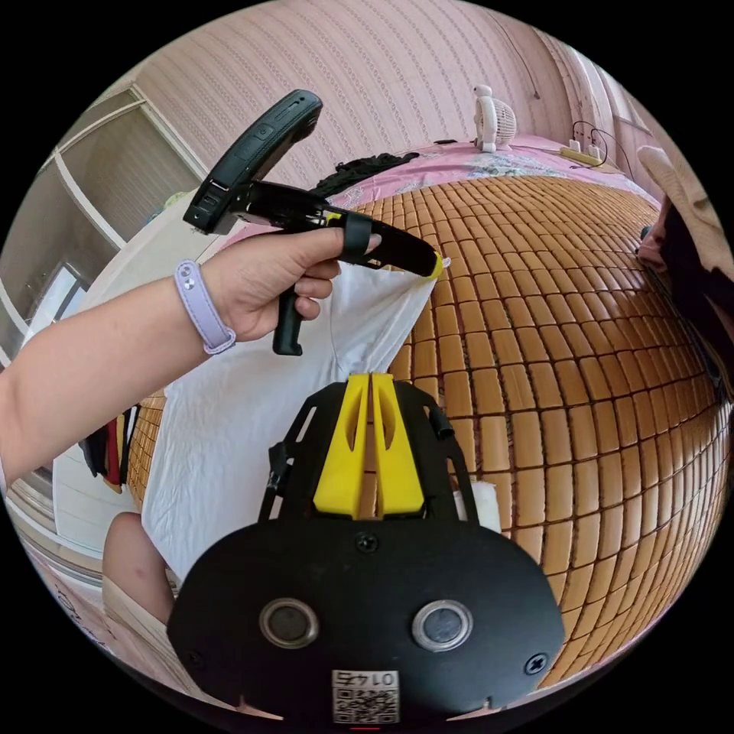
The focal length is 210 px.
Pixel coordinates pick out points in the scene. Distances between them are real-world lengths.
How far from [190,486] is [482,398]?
407 mm

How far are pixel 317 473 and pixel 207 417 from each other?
0.339 m

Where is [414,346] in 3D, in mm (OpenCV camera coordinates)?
(46, -26, 207)

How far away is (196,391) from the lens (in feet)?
1.147

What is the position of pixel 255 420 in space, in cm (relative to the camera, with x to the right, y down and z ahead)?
(-14.4, 6.0, 24.8)

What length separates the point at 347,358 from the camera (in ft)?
0.769

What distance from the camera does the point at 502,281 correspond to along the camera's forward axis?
0.201 meters

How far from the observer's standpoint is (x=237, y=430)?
9.91 inches

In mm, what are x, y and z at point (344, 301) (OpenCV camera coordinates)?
(-33, -100, 287)

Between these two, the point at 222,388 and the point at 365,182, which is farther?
the point at 365,182

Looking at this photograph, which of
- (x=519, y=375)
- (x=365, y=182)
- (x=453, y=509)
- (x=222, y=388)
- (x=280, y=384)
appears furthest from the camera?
(x=365, y=182)

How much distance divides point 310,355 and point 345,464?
21.2cm

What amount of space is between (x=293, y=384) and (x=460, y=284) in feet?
0.759

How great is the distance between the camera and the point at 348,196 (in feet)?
2.004

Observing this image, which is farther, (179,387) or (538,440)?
(179,387)

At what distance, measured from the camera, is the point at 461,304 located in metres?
0.208

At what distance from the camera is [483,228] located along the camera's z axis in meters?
0.261

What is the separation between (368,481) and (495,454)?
101 millimetres

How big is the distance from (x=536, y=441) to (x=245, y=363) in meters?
0.385

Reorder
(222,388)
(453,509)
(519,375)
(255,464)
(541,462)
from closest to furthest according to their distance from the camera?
(453,509) → (541,462) → (519,375) → (255,464) → (222,388)

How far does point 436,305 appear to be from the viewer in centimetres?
22.0

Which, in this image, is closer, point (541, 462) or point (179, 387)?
point (541, 462)

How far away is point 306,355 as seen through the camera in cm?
26.8
